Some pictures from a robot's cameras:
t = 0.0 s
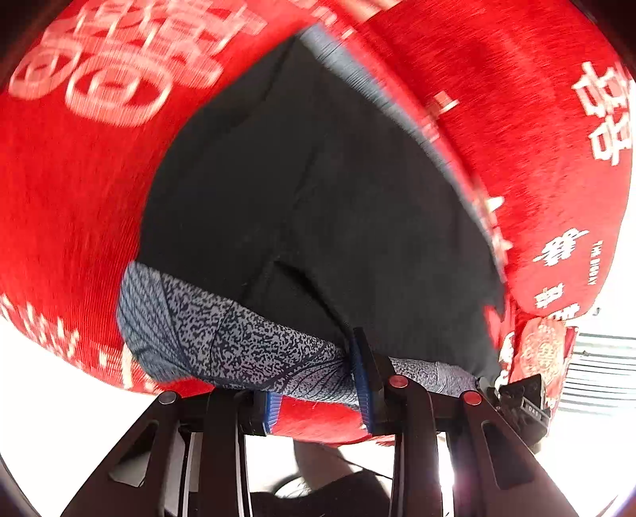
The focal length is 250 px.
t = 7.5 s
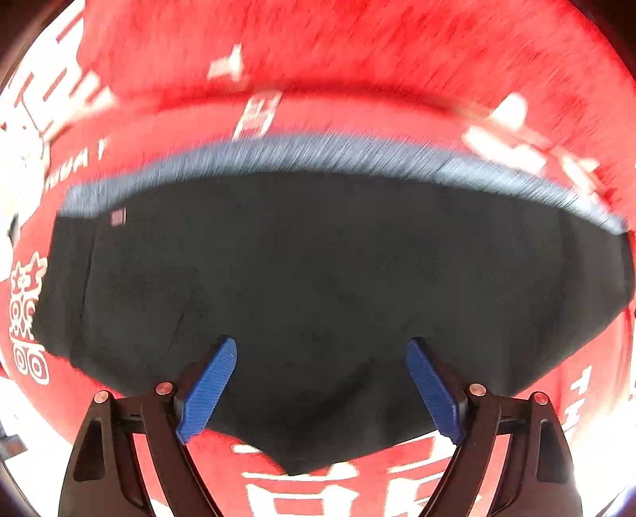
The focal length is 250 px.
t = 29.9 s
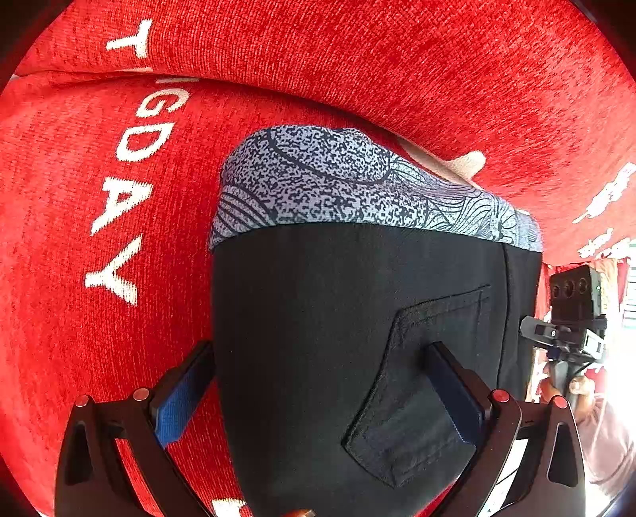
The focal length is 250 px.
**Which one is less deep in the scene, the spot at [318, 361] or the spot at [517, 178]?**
spot at [318, 361]

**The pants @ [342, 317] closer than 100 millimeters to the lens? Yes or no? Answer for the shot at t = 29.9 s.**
yes

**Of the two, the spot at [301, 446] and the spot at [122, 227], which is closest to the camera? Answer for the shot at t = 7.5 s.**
spot at [301, 446]

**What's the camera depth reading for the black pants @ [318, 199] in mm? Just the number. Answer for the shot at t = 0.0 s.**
137

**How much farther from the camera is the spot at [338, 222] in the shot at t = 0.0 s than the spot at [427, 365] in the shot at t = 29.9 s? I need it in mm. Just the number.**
47

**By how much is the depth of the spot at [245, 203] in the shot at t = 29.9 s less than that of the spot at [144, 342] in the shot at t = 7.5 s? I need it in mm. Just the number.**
54

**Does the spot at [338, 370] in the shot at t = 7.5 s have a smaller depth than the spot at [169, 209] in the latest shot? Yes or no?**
no

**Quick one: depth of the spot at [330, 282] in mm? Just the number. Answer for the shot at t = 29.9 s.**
79

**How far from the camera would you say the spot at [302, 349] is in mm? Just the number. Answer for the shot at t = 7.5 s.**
133

